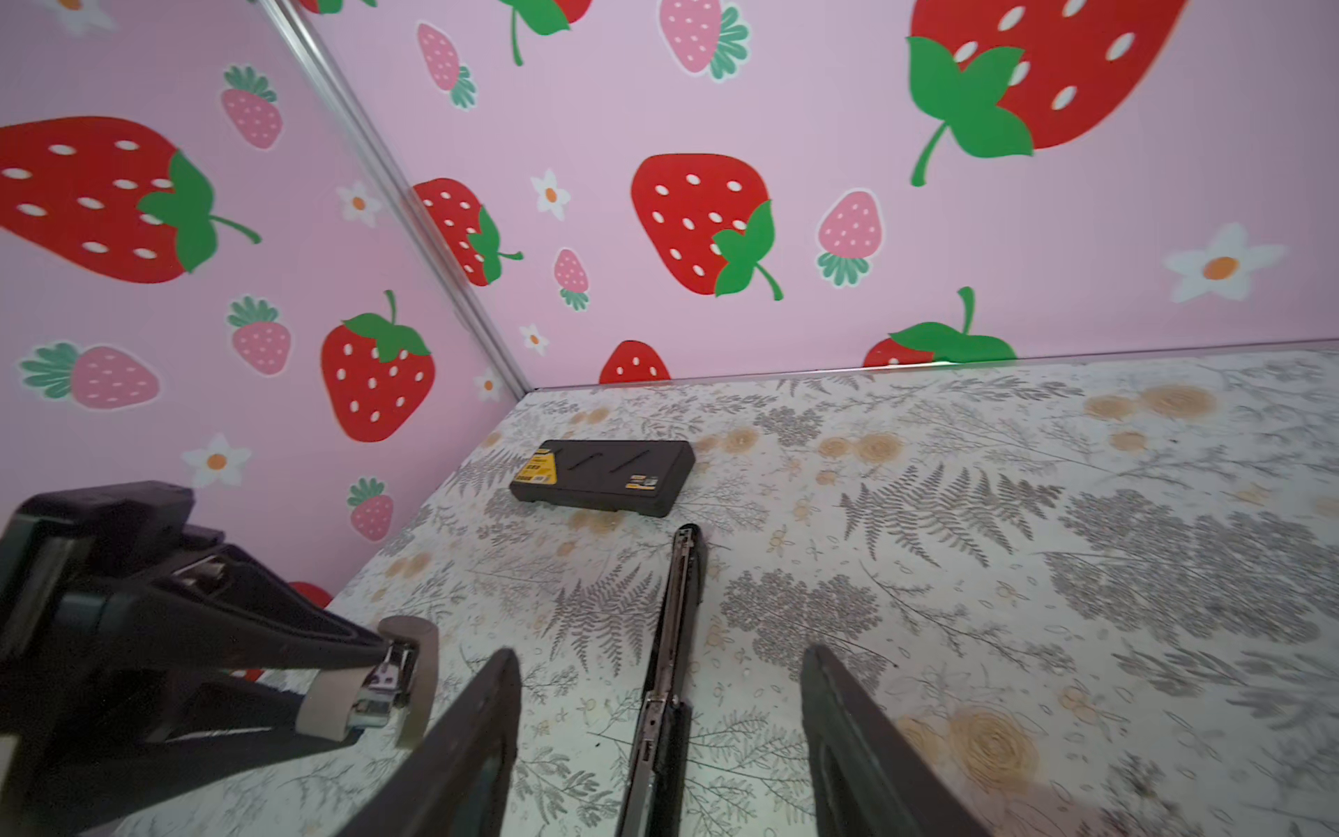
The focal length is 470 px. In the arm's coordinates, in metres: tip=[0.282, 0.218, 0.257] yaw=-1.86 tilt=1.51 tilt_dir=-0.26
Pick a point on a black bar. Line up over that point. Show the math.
Black bar: at (677, 579)
Spot straight below the gripper: below the image
Gap right in the image ~ -0.070 m
Gap up in the image ~ 0.213 m
Image right, in the arm's axes = (cos(yaw), sin(yaw)) = (cos(-1.86), sin(-1.86)) = (-0.285, -0.958)
Image up, in the arm's axes = (-sin(yaw), cos(yaw)) = (0.958, -0.285)
Move = gap right * image right + gap up * image up = -0.070 * (-0.285, -0.958) + 0.213 * (0.958, -0.285) = (0.224, 0.006) m
Target = tip + move = (0.282, 0.218) + (0.224, 0.006) = (0.506, 0.224) m
Length of the move = sqrt(0.224**2 + 0.006**2) = 0.224 m
Lined up before the move (within 0.02 m)? 0.224 >= 0.02, so no
